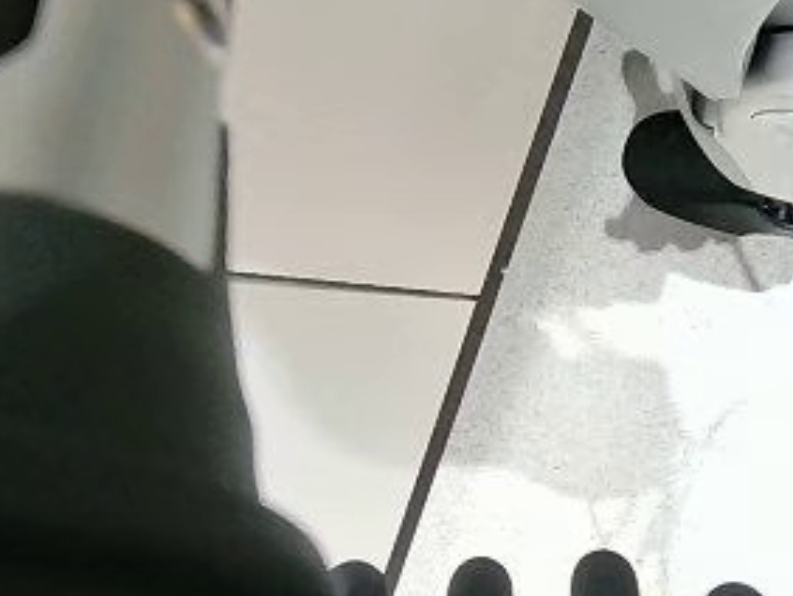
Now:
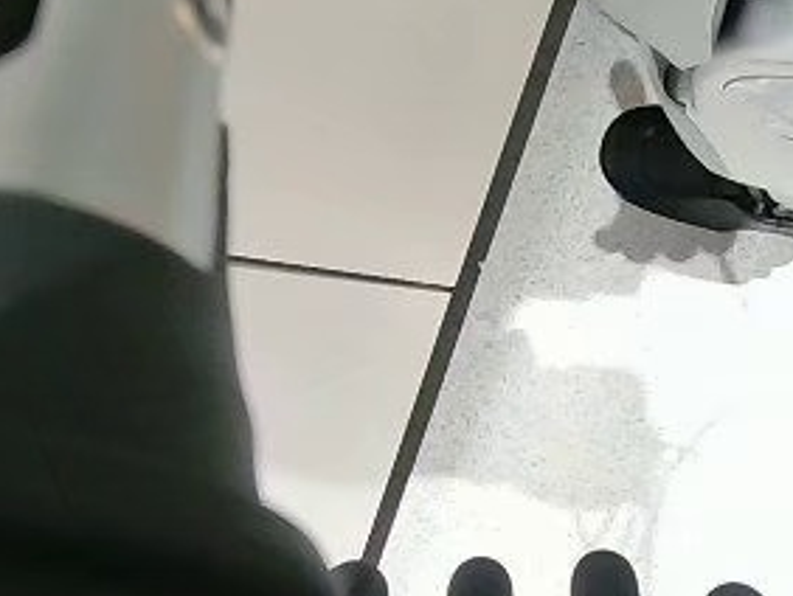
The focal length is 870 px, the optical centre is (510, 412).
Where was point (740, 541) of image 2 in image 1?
[756, 539]
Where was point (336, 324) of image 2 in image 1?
[364, 335]
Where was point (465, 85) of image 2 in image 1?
[489, 99]
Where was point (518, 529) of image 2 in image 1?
[539, 531]
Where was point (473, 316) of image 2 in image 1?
[496, 322]
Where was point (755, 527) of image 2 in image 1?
[776, 529]
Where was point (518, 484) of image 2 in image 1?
[541, 487]
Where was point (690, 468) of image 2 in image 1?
[711, 471]
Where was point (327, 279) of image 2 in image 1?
[357, 293]
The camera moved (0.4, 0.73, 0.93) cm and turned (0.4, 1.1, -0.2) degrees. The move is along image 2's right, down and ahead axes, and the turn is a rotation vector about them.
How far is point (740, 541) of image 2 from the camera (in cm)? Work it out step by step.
In image 1: (756, 539)
Lens distortion: small
With the camera's turn undone = (756, 539) rotated by (-0.4, -1.1, 0.2) degrees = (738, 545)
Shift in y = 545 - 541 = 4 px, too small to triangulate
Depth by eye ≈ 59.6 cm
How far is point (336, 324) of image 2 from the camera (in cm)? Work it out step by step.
In image 1: (364, 335)
Lens distortion: small
With the camera's turn undone = (364, 335) rotated by (-0.4, -1.1, 0.2) degrees = (347, 340)
Shift in y = 340 - 324 = 16 px
Pixels from centre = 340 - 412 = -72 px
Depth = (focal length × move down - pixels from centre × move ahead) / shift = (870 × 0.73 - (-72) × 0.93) / 16 = (635.1 - (-66.96)) / 16 = 702.06 / 16 = 43.9 cm
